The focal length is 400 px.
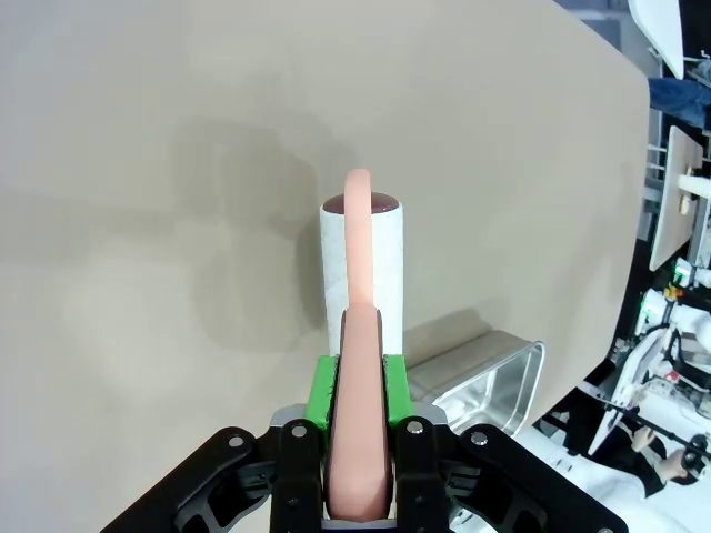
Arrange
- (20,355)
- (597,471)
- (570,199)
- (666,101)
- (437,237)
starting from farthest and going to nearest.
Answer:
1. (666,101)
2. (597,471)
3. (570,199)
4. (437,237)
5. (20,355)

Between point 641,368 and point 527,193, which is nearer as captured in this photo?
point 527,193

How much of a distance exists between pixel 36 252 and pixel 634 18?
0.927 meters

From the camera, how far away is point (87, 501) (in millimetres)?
200

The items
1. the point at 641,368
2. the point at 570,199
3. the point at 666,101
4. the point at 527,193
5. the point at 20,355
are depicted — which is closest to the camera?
the point at 20,355

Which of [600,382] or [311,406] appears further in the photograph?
[600,382]

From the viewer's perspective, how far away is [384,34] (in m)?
0.236

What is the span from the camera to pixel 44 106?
14.1 centimetres

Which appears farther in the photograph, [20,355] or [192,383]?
[192,383]

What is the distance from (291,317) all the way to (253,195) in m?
0.083

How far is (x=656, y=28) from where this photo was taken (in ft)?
1.915

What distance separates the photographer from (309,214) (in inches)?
9.64

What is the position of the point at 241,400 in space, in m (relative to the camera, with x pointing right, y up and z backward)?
(-0.075, -0.085, -0.254)

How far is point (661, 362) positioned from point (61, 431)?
9.358ft

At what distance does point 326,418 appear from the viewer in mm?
118

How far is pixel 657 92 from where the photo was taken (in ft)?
4.779

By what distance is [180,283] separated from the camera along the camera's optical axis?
0.210m

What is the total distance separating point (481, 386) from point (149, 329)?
0.357 meters

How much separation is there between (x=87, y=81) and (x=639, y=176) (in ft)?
2.666

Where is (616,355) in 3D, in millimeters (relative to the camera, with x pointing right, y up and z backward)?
(1263, -401, -1633)

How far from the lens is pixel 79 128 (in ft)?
0.509

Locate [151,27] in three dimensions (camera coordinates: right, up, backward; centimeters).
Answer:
(-10.2, 12.4, -15.9)

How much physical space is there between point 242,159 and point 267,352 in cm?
12.3
